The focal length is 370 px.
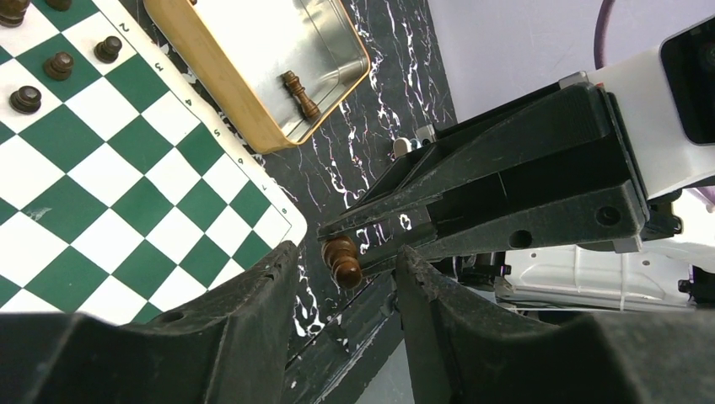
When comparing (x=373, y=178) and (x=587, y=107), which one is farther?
(x=373, y=178)

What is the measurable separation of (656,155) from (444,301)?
12.6 cm

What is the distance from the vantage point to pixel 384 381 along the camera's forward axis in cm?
53.2

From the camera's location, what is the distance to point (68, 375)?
0.110 ft

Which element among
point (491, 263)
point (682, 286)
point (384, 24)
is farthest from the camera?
point (384, 24)

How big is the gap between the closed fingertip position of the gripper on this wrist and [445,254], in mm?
44

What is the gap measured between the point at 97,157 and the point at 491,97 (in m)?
0.674

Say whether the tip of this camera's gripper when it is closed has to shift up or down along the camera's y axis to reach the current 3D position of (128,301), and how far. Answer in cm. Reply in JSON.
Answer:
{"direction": "down", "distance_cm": 6.0}

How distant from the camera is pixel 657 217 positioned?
25.8 centimetres

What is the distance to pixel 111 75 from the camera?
0.289 m

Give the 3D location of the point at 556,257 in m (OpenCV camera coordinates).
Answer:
(0.274, 0.068, 0.480)

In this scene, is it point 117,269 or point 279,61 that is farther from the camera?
point 279,61

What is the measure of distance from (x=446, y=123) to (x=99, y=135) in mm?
592

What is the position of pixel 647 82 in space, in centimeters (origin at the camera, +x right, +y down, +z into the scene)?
(11.9, -5.0, 14.4)

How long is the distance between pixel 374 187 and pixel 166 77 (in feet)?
0.796

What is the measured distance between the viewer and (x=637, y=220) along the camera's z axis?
0.450 feet

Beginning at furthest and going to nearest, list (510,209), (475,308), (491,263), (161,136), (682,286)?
(491,263) → (682,286) → (161,136) → (510,209) → (475,308)

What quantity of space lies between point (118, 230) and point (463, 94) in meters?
0.671

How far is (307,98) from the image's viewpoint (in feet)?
1.389

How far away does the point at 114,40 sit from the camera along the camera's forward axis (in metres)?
0.270

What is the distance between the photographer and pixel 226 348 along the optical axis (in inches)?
2.55

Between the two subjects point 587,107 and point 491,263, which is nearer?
point 587,107

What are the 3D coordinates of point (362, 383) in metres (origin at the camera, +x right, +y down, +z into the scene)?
(0.017, 0.244, 0.497)

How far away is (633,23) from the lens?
555 millimetres

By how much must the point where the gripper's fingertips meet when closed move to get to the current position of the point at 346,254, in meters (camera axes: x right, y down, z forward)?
(0.000, 0.003, 0.001)

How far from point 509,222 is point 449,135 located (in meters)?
0.057

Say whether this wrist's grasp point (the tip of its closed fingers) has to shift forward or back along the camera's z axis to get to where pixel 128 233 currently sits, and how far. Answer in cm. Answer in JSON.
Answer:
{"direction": "forward", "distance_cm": 14.3}
